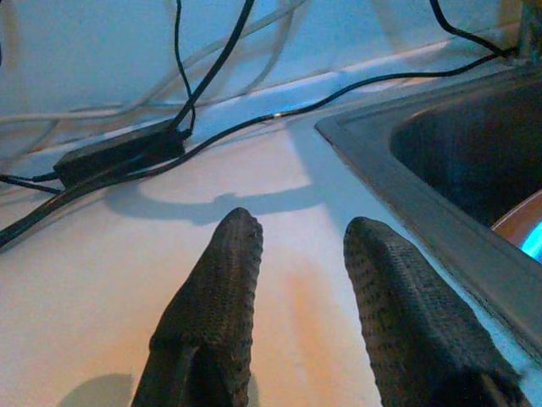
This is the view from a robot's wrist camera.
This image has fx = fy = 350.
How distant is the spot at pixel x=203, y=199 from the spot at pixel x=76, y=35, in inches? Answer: 9.7 inches
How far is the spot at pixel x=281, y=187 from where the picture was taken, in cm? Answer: 26.6 centimetres
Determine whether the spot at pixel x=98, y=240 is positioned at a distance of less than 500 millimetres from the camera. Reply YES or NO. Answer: YES
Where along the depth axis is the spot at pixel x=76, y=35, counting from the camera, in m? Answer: 0.359 metres
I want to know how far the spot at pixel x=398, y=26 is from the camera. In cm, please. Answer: 39.5 centimetres
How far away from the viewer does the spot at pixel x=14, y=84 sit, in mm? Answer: 376 millimetres
